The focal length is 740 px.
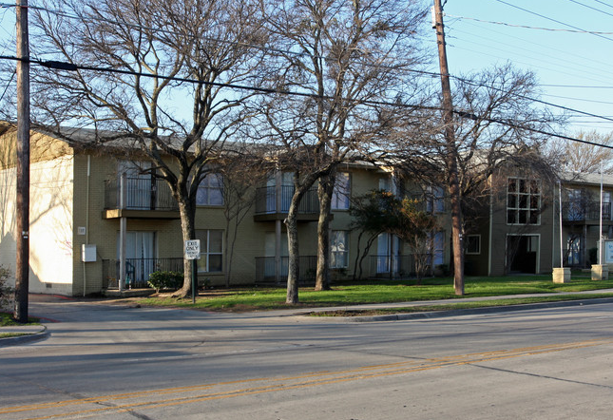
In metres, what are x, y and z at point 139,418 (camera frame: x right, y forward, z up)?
(-1.73, 7.73, -2.16)

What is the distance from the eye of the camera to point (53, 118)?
2208 centimetres

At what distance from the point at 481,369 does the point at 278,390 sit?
10.9 ft

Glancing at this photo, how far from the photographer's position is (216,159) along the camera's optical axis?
24.9m

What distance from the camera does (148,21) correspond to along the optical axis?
71.7ft

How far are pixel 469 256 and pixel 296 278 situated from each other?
21.4 metres

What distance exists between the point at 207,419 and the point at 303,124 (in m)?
14.2

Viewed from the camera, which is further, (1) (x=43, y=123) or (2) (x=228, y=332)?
(1) (x=43, y=123)

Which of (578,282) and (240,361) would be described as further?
(578,282)

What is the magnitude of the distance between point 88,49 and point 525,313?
14.8 metres

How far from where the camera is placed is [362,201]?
33.1m

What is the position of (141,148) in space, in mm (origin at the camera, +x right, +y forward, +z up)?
(-5641, 25269, 2097)

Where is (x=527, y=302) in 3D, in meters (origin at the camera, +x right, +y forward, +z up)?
(6.97, 23.38, -2.91)

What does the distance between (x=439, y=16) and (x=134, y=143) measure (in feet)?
35.7

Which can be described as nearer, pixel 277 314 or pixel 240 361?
pixel 240 361

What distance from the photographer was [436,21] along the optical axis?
927 inches

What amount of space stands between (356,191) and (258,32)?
44.8ft

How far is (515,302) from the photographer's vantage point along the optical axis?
23.3 m

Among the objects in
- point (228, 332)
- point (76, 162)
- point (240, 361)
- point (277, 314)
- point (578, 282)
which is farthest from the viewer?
point (578, 282)

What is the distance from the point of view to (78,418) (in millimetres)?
7741

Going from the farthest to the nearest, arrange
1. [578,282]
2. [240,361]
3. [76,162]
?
[578,282]
[76,162]
[240,361]

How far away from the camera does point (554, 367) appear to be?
36.4ft

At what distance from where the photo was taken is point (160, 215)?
2760 centimetres
